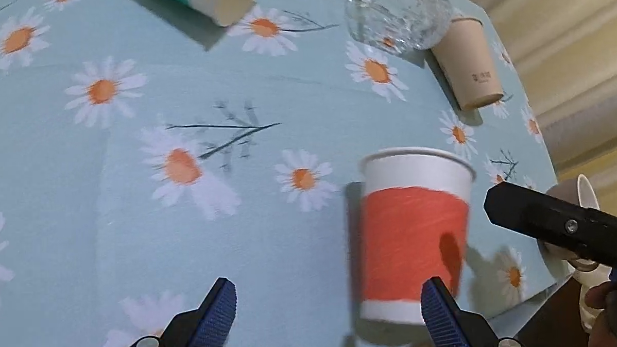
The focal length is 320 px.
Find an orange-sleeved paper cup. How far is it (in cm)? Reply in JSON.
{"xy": [416, 191], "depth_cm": 15.7}
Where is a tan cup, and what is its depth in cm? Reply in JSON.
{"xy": [462, 53], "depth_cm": 27.3}
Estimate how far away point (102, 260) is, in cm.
13.0
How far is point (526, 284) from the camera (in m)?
0.287
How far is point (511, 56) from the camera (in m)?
0.875
